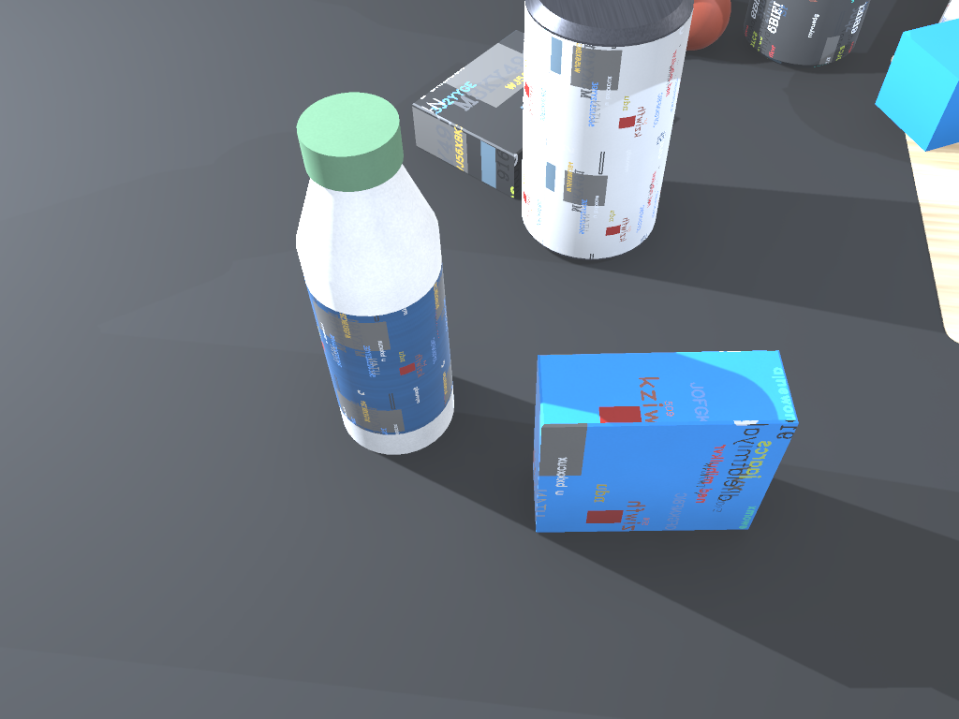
1. So how far is point (670, 94) from the can at (598, 119)?
~3.2cm
2. So how far is point (610, 399) from point (862, 36)?
~37.3cm
3. So how far is the bottle at (374, 275) from the box at (657, 439)?
~10.4cm
4. So how far is point (954, 611) from point (633, 8)?
~24.9cm
5. So how far is point (380, 146) from point (392, 315)?
~6.1cm
6. In this picture, how far from the camera is the bottle at (374, 275)?
~27.4cm
7. I'd like to know how much farther the can at (598, 119) is than point (380, 146) from where the camera is.
~10.2cm
8. Verify: the box at (657, 439) has smaller depth from the camera than point (670, 94). Yes or no?
yes
